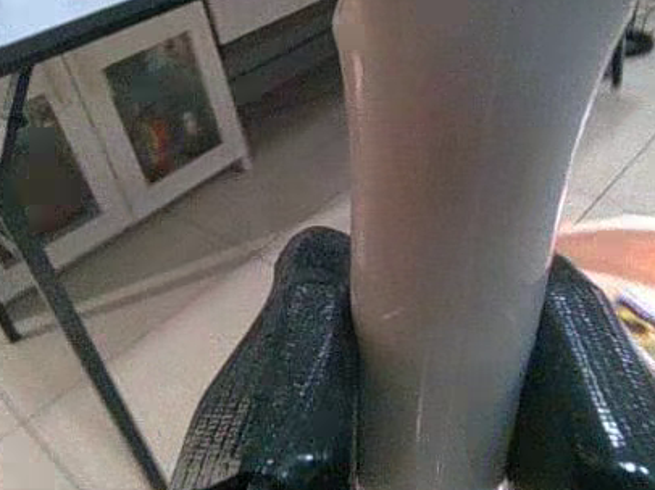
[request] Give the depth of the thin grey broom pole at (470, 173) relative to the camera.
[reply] ~5.5 cm
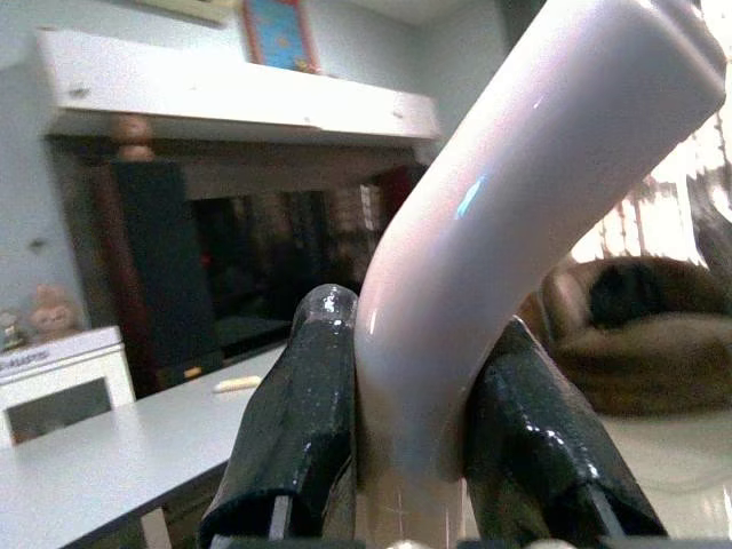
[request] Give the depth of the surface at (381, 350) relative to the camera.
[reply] ~6.4 cm
